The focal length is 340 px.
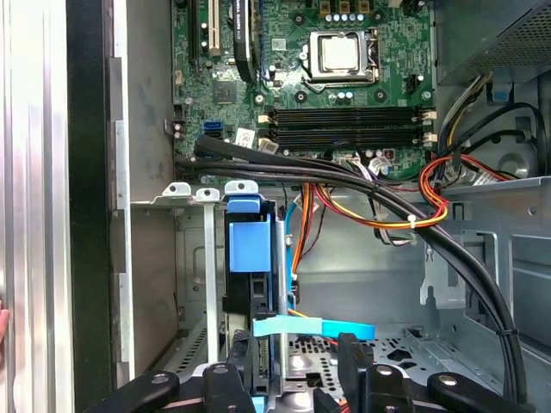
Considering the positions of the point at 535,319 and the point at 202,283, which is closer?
the point at 535,319

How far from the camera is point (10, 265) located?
0.337 metres

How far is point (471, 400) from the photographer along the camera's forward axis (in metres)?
0.093

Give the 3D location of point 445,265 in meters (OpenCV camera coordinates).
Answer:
(0.139, 0.045, 0.276)

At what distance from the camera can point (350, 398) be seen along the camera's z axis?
120 mm

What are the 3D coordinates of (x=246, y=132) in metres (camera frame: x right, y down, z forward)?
(-0.021, -0.058, 0.251)

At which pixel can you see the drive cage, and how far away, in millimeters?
(194,197), 184 millimeters

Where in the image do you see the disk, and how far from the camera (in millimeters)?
(250, 250), 178 millimeters

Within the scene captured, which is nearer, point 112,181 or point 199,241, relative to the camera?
point 112,181

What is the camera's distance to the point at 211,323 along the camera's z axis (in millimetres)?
183

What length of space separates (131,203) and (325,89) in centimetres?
21.9

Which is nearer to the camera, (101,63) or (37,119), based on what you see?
(101,63)

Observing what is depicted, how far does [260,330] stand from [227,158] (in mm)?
136

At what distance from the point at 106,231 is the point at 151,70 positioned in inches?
6.44

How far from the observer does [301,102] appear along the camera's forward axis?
320mm

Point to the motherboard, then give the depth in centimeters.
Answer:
[344, 52], 31.6 centimeters

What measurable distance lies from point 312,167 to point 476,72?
18.2cm

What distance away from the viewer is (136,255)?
0.234 metres

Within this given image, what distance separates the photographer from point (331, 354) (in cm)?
29.1

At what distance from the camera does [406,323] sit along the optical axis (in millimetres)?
334
